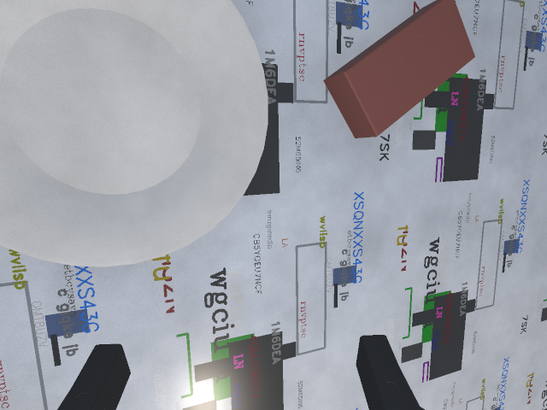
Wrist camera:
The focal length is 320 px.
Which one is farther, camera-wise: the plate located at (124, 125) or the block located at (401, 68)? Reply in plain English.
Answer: Seen from the camera, of the plate located at (124, 125) and the block located at (401, 68) the further one is the block.
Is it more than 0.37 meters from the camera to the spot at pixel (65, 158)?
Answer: No.
